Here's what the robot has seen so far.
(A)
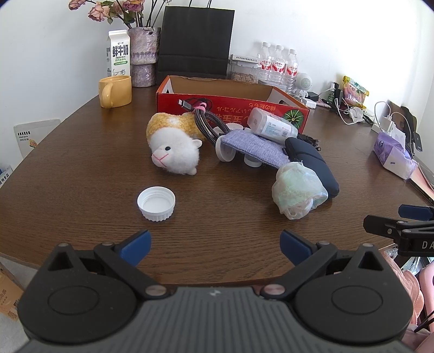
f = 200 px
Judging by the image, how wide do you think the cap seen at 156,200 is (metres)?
0.041 m
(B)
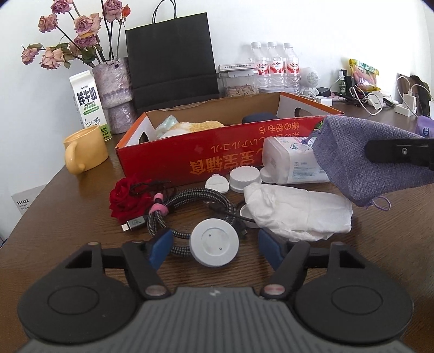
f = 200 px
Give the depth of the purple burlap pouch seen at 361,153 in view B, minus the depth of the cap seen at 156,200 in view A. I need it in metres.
-0.075 m
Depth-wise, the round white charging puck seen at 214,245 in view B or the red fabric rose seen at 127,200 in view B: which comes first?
the round white charging puck
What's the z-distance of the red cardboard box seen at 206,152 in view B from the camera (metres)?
0.245 m
